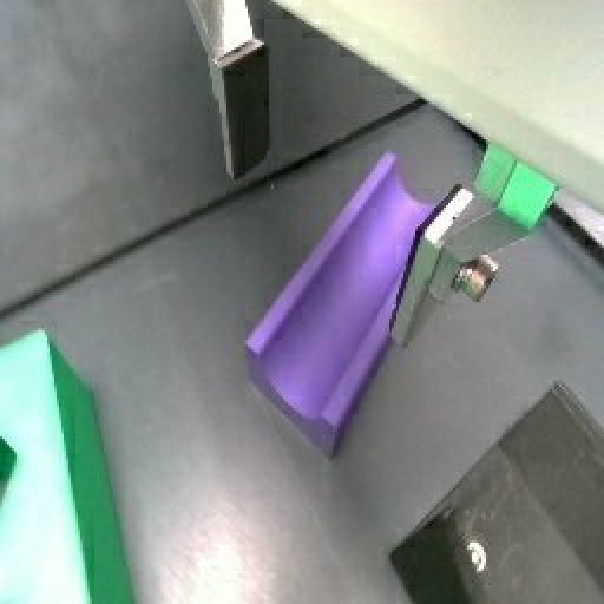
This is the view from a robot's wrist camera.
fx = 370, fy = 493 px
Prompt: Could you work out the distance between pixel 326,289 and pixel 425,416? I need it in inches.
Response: 3.2

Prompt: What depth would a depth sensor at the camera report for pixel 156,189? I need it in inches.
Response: 10.2

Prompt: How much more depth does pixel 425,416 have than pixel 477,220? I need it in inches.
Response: 4.6

